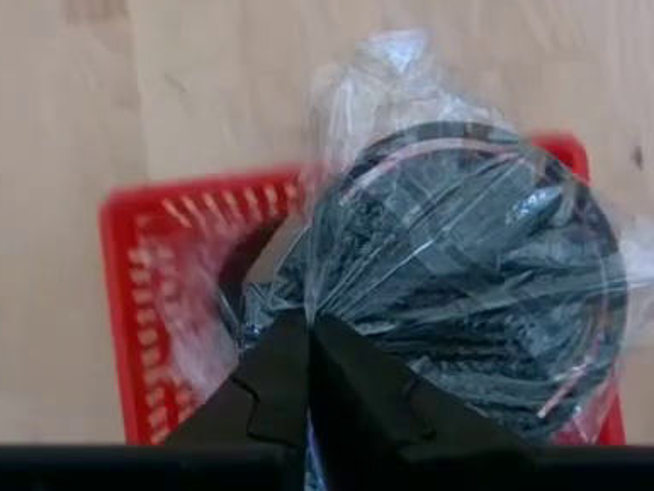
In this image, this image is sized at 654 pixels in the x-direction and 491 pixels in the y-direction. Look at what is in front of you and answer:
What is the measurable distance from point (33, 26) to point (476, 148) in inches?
7.84

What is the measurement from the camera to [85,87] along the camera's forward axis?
0.224m

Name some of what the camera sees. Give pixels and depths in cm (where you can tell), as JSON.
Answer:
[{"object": "red tray", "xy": [153, 320], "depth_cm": 17.7}, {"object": "clear wrap", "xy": [301, 289]}]

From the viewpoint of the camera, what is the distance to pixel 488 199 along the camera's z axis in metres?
0.128

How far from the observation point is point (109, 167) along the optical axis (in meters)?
0.225

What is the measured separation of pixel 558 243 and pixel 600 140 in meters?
0.133

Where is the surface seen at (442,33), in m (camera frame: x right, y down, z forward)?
(0.047, -0.088, 0.236)

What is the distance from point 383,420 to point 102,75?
21.1cm

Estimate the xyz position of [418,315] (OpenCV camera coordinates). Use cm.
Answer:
(1.9, 1.5, 12.2)

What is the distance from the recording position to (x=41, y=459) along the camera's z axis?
0.033 metres

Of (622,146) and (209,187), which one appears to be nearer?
(209,187)

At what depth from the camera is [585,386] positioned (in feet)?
0.418

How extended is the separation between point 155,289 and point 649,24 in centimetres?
22.3

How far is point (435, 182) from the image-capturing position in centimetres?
12.7

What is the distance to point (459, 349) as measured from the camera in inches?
4.85

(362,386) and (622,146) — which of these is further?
(622,146)

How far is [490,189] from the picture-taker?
128mm

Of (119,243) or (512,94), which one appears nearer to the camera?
(119,243)
